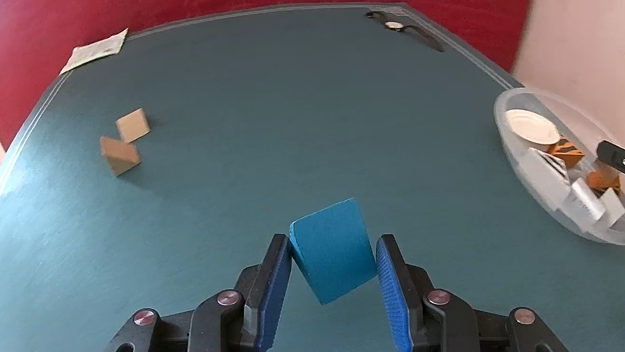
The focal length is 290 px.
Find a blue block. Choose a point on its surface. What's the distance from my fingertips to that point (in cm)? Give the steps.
Where the fingertips would meet: pixel (335, 242), depth ≈ 13.1 cm
Blue block: pixel (333, 255), depth ≈ 11.2 cm
Forward = object depth - fingertip depth = 11.2 - 13.1 = -1.9 cm
Right of the fingertips ≈ -0.1 cm
Down from the fingertips ≈ 0.1 cm
Distance = √(forward² + right² + down²) = √((-1.9)² + (-0.1)² + 0.1²) = 1.9 cm
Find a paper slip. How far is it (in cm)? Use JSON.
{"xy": [110, 46], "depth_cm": 40.4}
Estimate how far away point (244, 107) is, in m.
0.286
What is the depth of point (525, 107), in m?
0.303
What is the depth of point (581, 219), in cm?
16.5
